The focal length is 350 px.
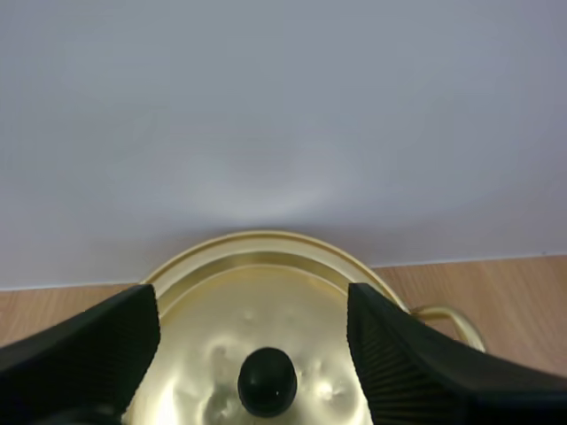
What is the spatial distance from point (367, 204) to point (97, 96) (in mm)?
143

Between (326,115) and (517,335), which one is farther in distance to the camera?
(517,335)

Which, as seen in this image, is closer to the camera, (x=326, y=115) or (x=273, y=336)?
(x=326, y=115)

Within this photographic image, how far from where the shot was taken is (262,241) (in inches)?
8.12

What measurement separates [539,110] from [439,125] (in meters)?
0.042

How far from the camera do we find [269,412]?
146mm

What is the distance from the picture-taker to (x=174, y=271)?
7.64 inches

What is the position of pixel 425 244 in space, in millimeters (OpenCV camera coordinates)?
(101, 25, 256)

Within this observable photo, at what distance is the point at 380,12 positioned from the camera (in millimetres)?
107

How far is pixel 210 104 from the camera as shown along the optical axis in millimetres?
131

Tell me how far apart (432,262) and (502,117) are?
162mm

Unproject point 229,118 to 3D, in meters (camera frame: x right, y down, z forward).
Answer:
(-0.024, -0.037, 0.138)

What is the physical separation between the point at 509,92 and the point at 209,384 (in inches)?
7.28

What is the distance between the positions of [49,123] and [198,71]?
0.065 metres

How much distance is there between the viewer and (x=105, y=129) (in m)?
0.137

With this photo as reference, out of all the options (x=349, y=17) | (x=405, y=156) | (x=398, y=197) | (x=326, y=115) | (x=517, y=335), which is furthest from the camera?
(x=517, y=335)

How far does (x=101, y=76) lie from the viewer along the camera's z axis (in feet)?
0.385

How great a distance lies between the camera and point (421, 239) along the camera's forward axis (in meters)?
0.248

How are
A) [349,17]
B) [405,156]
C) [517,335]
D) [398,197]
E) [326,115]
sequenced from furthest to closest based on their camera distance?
[517,335]
[398,197]
[405,156]
[326,115]
[349,17]

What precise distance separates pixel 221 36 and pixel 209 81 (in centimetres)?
1.8

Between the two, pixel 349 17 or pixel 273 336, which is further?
pixel 273 336

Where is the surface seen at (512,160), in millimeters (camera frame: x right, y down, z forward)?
(115, -26, 176)

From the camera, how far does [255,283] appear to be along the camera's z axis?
19.9cm
